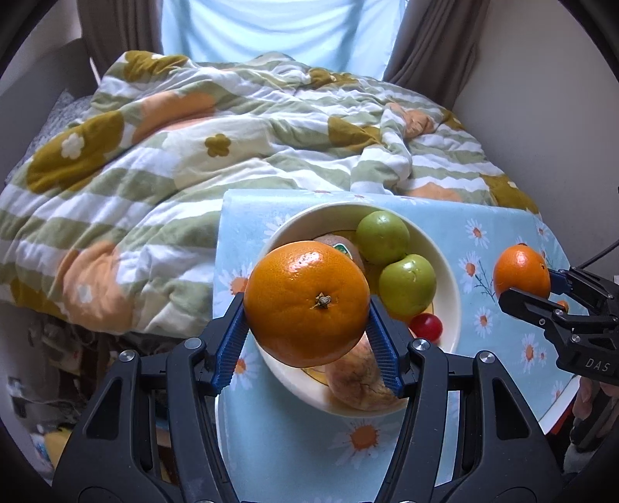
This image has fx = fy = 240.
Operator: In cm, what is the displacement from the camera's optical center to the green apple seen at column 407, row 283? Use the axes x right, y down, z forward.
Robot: (8.1, 3.8, 18.1)
